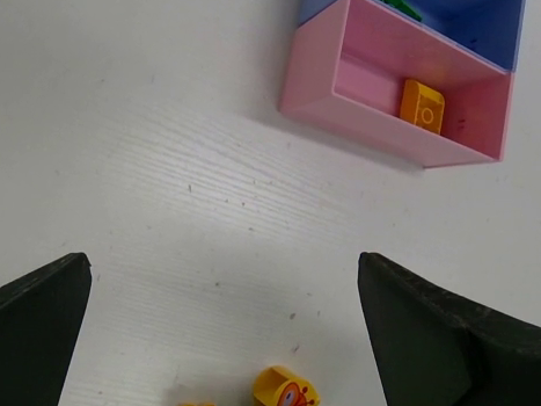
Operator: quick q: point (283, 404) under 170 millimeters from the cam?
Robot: no
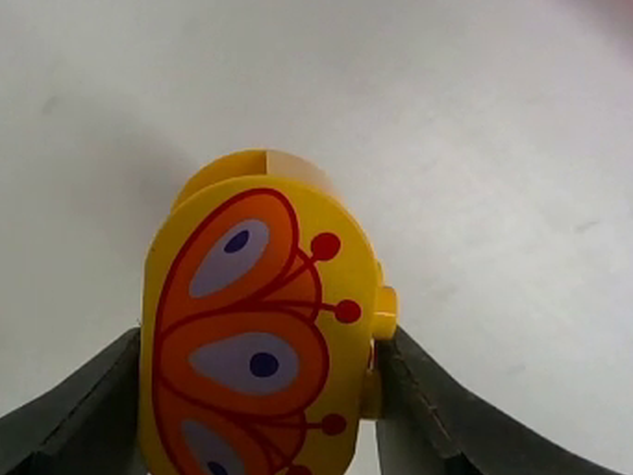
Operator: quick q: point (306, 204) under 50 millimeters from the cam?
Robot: no
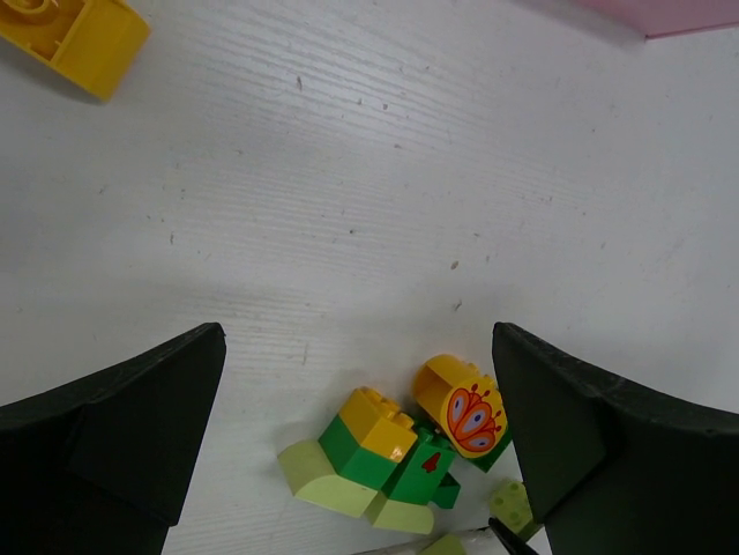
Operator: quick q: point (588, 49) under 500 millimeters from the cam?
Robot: yes
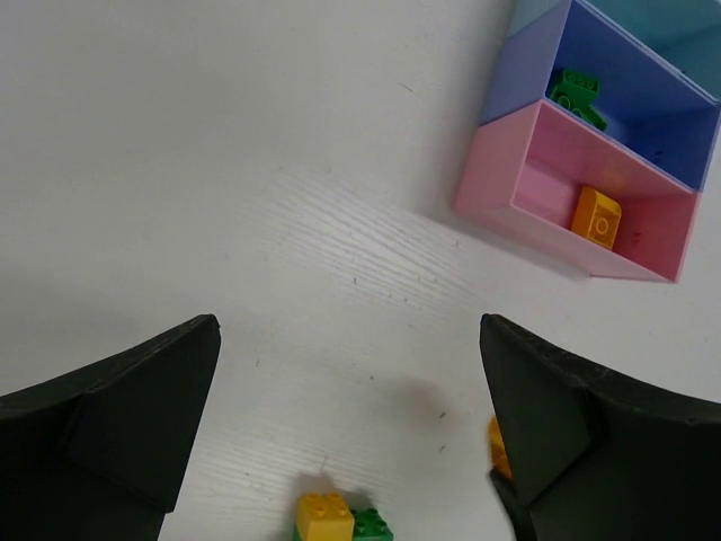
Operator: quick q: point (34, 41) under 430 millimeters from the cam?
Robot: yes
